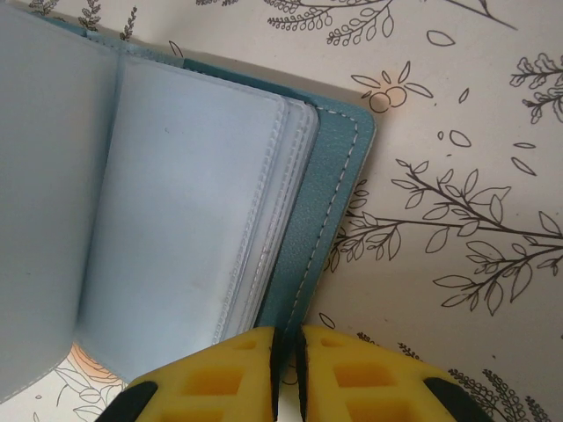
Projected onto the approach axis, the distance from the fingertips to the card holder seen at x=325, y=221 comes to 0.5 centimetres.
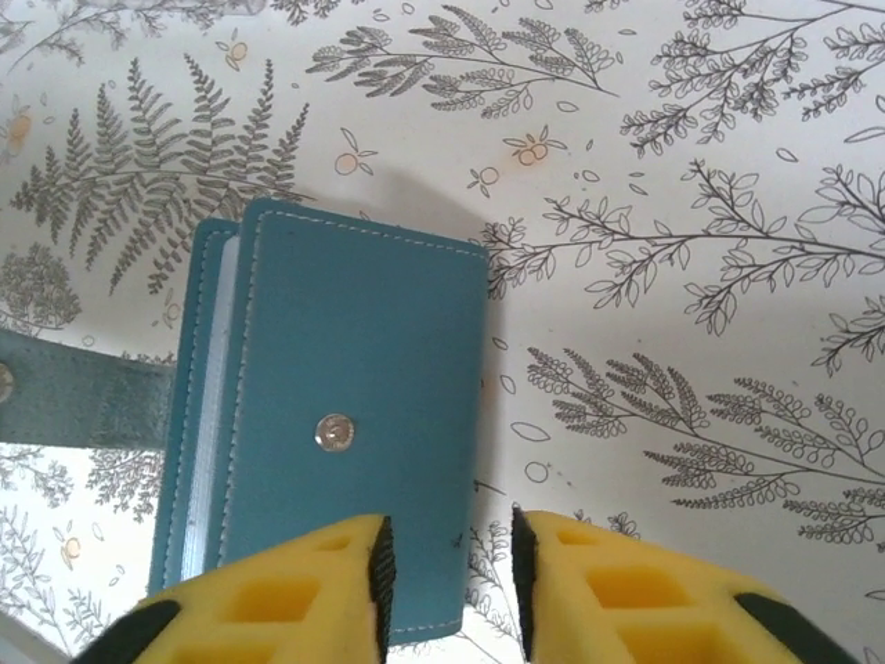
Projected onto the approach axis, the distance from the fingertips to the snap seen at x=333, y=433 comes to 3.7 centimetres.
